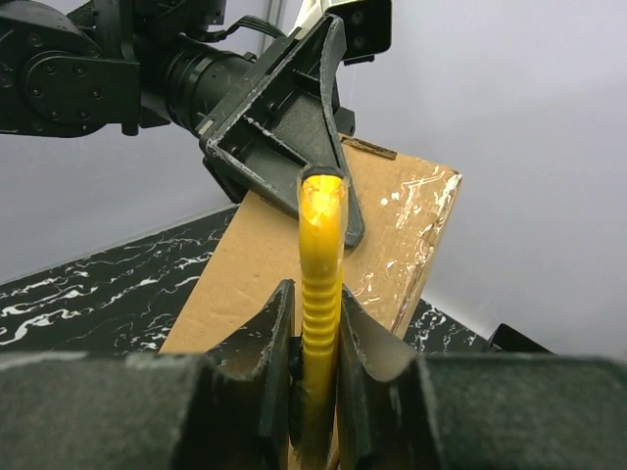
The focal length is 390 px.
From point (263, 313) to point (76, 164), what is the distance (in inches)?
26.30

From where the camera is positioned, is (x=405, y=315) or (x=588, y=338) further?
(x=588, y=338)

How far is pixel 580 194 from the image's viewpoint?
0.60m

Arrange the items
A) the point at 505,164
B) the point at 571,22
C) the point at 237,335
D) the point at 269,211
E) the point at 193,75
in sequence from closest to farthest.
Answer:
the point at 237,335 → the point at 269,211 → the point at 193,75 → the point at 571,22 → the point at 505,164

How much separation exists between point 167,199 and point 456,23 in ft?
2.12

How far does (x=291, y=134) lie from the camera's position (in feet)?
0.64

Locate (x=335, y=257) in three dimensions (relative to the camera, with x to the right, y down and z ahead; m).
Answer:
(0.004, 0.004, 0.077)

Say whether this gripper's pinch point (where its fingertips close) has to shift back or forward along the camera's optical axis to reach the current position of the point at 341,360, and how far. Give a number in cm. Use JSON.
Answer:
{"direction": "back", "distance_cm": 7.5}

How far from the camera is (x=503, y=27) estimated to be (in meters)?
0.58

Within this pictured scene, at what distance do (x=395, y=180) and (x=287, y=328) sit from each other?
0.11 metres

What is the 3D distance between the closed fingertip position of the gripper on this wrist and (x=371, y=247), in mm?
39

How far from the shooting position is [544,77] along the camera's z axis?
57.4 cm

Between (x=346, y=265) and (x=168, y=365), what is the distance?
14.2 cm

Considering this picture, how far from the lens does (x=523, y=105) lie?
601 mm

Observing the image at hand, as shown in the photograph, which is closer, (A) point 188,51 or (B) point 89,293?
(A) point 188,51

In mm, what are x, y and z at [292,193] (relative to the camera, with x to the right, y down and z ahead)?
(-12, -21, 180)

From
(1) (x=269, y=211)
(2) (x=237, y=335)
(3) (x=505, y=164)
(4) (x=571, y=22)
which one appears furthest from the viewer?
(3) (x=505, y=164)

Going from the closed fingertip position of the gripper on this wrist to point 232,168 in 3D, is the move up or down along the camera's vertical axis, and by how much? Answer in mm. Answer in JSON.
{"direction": "up", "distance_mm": 52}

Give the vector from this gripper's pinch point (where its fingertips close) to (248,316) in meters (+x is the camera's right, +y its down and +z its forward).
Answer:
(-0.029, 0.016, 0.023)

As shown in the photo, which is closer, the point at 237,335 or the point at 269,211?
the point at 237,335

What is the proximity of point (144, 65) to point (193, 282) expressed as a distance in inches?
19.24

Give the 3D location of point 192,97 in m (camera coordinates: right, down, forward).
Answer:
(-0.075, -0.086, 0.231)

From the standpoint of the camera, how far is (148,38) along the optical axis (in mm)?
235

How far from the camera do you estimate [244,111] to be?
0.18 metres

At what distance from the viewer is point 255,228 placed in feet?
0.62

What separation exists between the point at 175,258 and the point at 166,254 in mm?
22

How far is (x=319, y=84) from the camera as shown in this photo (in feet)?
0.63
